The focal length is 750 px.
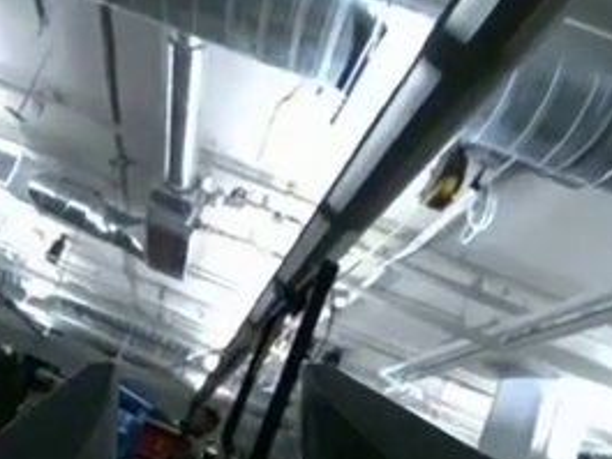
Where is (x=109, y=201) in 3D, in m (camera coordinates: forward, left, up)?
(5.380, 1.446, 0.209)

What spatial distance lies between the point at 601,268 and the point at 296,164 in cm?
161.4

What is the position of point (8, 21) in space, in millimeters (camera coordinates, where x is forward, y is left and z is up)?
(3710, 1538, 1088)

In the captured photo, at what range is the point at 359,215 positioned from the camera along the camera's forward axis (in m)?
2.860

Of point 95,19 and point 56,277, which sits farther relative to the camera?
point 56,277

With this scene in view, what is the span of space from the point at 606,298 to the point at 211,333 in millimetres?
2573

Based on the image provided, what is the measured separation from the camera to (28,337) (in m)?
5.175

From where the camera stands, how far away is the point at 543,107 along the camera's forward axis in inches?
102.84

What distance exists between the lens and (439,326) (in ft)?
17.611

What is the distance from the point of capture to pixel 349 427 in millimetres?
86

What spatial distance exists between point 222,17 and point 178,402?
339.4 centimetres

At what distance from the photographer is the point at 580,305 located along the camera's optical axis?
172.55 inches

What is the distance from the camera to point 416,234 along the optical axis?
419.4cm

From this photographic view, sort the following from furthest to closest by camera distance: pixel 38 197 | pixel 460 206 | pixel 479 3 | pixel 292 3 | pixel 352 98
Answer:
1. pixel 38 197
2. pixel 460 206
3. pixel 352 98
4. pixel 292 3
5. pixel 479 3

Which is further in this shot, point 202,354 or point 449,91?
point 202,354

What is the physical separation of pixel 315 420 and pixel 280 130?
377.6 cm

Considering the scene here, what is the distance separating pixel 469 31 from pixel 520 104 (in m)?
0.856

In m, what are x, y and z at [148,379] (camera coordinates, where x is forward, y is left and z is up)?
(5.268, 1.133, -1.085)

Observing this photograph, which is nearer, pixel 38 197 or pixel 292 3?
pixel 292 3

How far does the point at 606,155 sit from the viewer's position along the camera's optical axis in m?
2.676

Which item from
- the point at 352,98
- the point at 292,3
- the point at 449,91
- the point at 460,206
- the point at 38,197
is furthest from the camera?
the point at 38,197

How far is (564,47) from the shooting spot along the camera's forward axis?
101.57 inches

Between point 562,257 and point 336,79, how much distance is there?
200.8 centimetres
